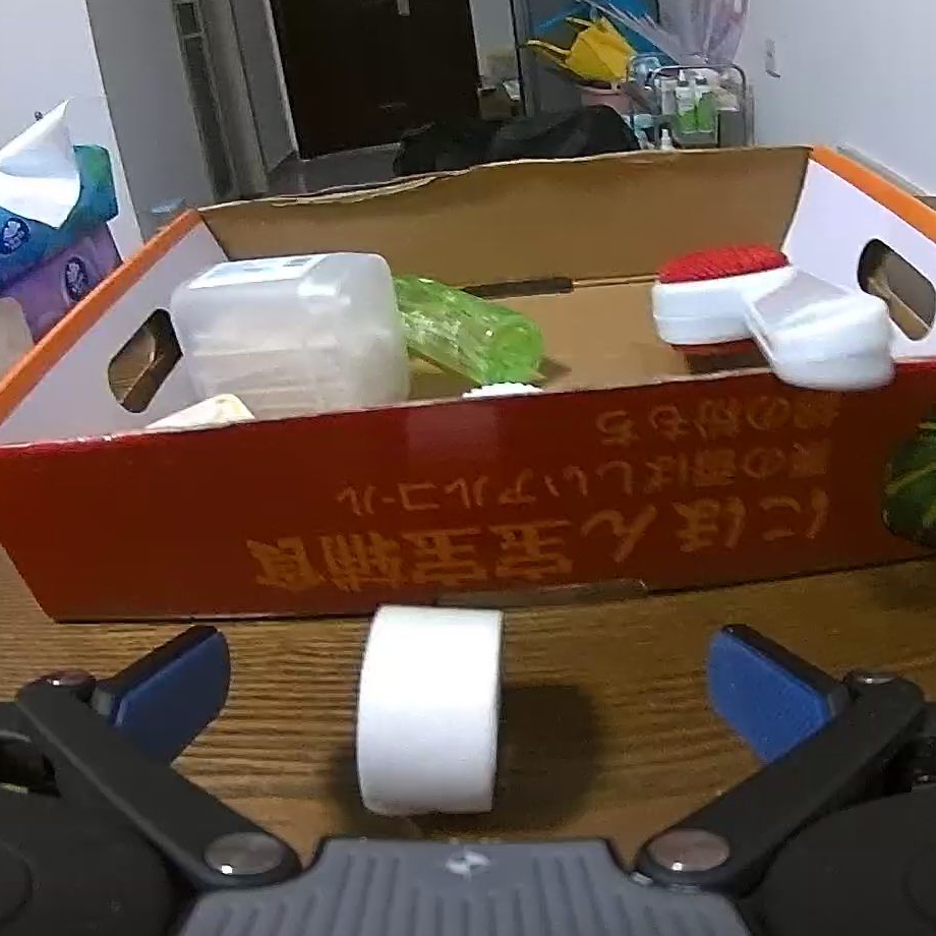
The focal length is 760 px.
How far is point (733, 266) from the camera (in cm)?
24.1
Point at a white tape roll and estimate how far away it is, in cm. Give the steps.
Position in the image: (431, 673)
Edge pixels: (357, 709), (497, 715)
Size in pixels = sqrt((497 - 357)**2 + (715 - 709)**2) = 140 px
Actual size ~ 2.6 cm
Distance = focal length * actual size / size in pixels = 760 * 2.6 / 140 = 14.1 cm
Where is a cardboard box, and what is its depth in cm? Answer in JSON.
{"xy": [646, 475], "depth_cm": 17.8}
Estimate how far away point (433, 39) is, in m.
4.079
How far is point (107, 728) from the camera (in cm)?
8.0
